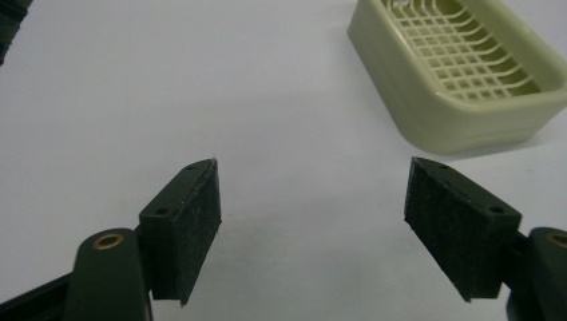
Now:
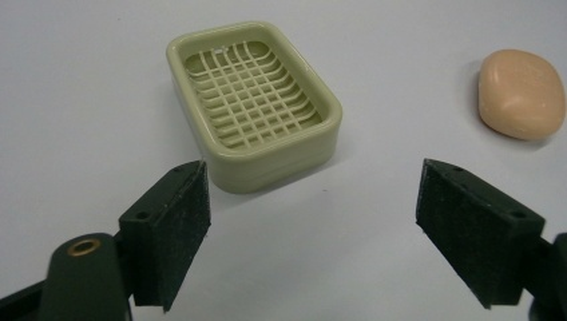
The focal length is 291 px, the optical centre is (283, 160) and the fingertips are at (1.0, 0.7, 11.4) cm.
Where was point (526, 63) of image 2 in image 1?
out of view
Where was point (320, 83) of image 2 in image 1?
[545, 48]
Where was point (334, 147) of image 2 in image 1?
[544, 126]
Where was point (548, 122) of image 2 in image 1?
out of view
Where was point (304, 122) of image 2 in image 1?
[509, 91]
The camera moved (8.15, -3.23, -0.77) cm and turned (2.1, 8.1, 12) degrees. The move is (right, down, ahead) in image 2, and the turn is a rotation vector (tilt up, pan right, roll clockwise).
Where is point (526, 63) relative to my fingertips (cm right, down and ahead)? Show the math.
Same point in image 1: out of view, so can't triangulate
Estimated depth ≈ 22.3 cm
Right of the camera ≈ 18.8 cm
Down from the camera ≈ -7.5 cm
From the fingertips = (right, down, depth) - fingertips = (18.8, -7.5, 22.3) - (1.0, 0.7, 11.4) = (17.8, -8.2, 10.9) cm
Between the fingers? no
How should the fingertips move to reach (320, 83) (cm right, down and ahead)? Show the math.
Same point in image 1: (545, 48)
Lens distortion: small
Corrected for the turn = (545, 48) rotated by (-2.1, -8.1, -12) degrees = (452, 28)
Shift in x = 452 - 320 = 132 px
Pixels from centre = 452 - 283 = 169 px
Depth = (focal length * move right - pixels from centre * move ahead) / shift = (291 * 8.15 - 169 * (-0.77)) / 132 = (2371.65 - (-130.13)) / 132 = 2501.78 / 132 = 19.0 cm
Right of the camera = (x - centre x) * depth / focal length = (320 - 283) * 19.0 / 291 = 2.4 cm
Down from the camera = (y - centre y) * depth / focal length = (83 - 160) * 19.0 / 291 = -5.0 cm
From the fingertips = (right, down, depth) - fingertips = (2.4, -5.0, 19.0) - (1.0, 0.7, 11.4) = (1.4, -5.7, 7.6) cm
Between the fingers? no
